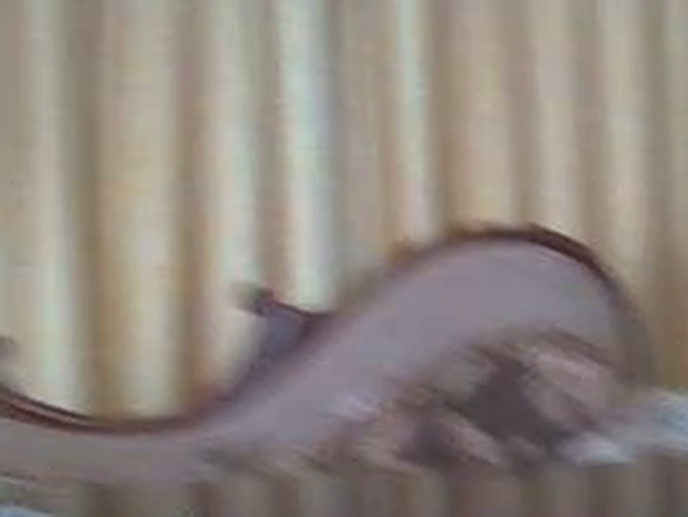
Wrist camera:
greater camera distance (point [225, 345], point [444, 373]): point [225, 345]
point [569, 161] depth estimate: 270 cm
point [141, 225] distance from viewpoint: 264 cm
straight-line distance point [569, 161] to point [623, 120]: 19 cm
point [623, 120] camera distance: 270 cm
nearer of point [31, 42] and point [110, 462]: point [110, 462]
